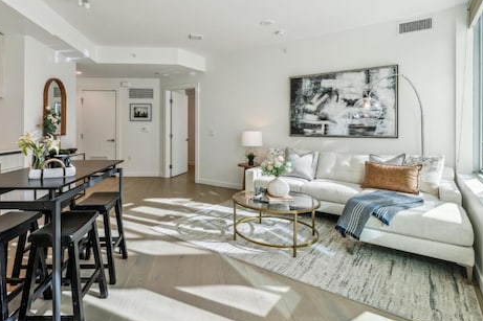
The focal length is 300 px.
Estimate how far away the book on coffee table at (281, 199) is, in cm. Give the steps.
Endpoints: (265, 198), (294, 200)
Real span ≈ 29.7 cm
Span in the image = √((294 - 265)² + (200 - 198)²) = 29 px
Distance = focal length × real span / span in the image = 300 × 29.7 / 29 = 307.2 cm
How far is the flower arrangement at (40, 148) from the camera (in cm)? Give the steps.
Endpoints: (17, 145), (59, 145)
Real span ≈ 26.4 cm
Span in the image = 59 - 17 = 42 px
Distance = focal length × real span / span in the image = 300 × 26.4 / 42 = 188.6 cm
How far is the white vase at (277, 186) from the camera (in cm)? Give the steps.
Endpoints: (267, 187), (289, 187)
Real span ≈ 24.0 cm
Span in the image = 289 - 267 = 22 px
Distance = focal length × real span / span in the image = 300 × 24.0 / 22 = 327.3 cm
